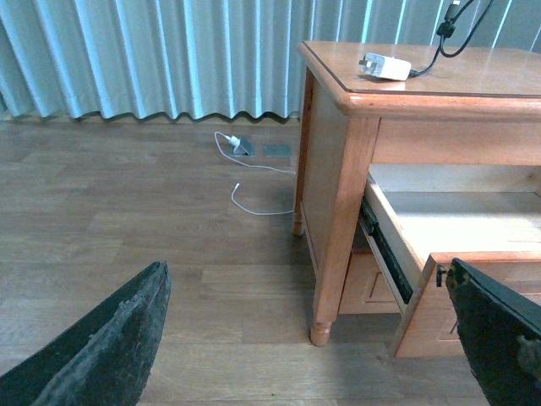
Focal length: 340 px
Could you work out the full three-part move from my fingertips to the white charger seen at (378, 65) in inches? Roughly is fine. Don't use digits. -> Right: five inches, up: one inch, forward: fourteen inches.
